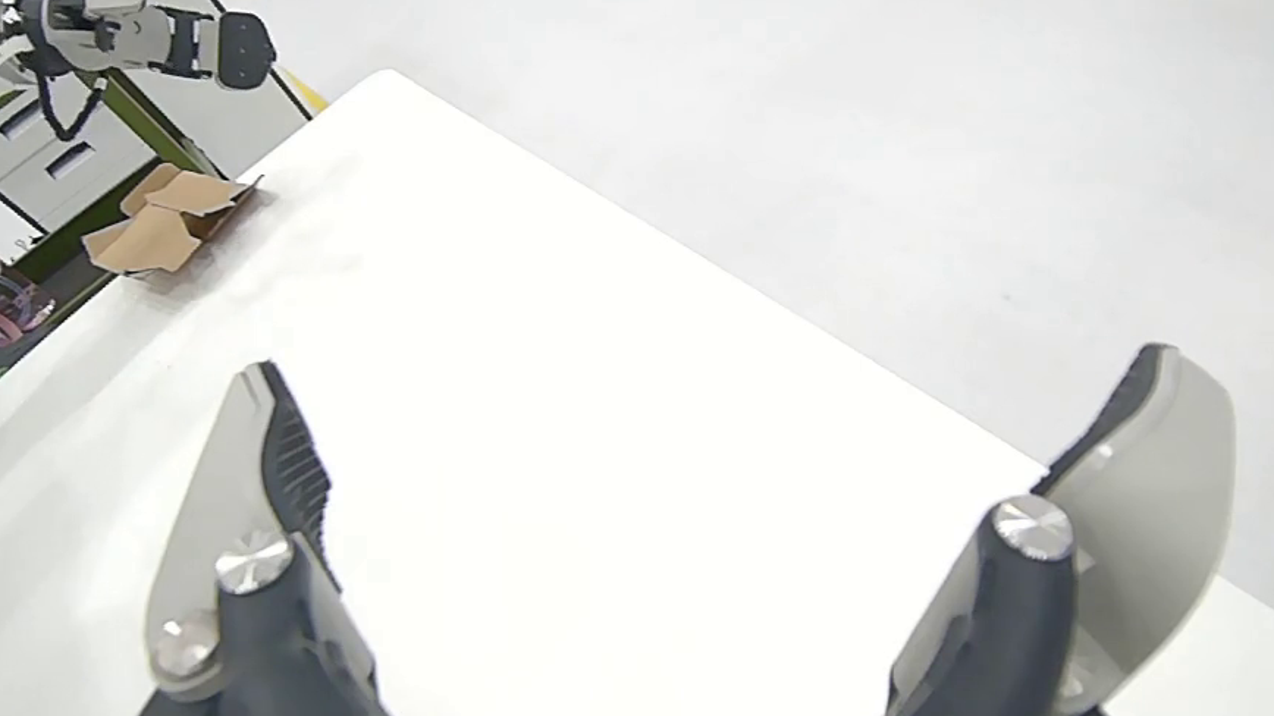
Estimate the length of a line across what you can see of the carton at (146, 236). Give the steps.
Real size ≈ 12.5 cm
Opposite edges: (112, 272), (207, 176)
Size in the image = √((207 - 112)² + (272 - 176)²) = 135 px
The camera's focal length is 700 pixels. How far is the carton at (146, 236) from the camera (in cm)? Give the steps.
Distance from the camera = focal length · real size / size in the image = 700 · 12.5 / 135 = 64.8 cm
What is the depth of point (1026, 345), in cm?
100.3
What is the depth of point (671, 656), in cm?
30.9
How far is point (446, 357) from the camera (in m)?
0.47
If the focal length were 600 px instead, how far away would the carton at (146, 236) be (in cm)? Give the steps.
Distance from the camera = focal length · real size / size in the image = 600 · 12.5 / 135 = 55.6 cm
